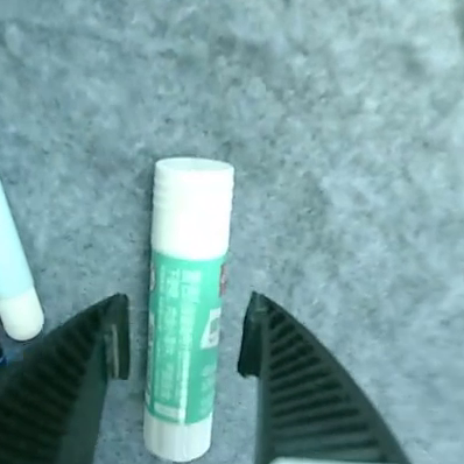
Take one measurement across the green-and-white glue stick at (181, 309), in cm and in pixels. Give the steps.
True size ≈ 1.9 cm
Edge pixels: (149, 308), (221, 311)
Size in pixels = √((221 - 149)² + (311 - 308)²) = 72 px
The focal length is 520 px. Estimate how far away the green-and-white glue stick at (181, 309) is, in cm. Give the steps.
Depth = focal length × true size / size in pixels = 520 × 1.9 / 72 = 13.7 cm
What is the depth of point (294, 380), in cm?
9.7
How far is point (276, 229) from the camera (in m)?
0.146
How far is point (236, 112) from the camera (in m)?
0.136
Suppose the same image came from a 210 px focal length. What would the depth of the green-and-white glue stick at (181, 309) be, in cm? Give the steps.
Depth = focal length × true size / size in pixels = 210 × 1.9 / 72 = 5.5 cm
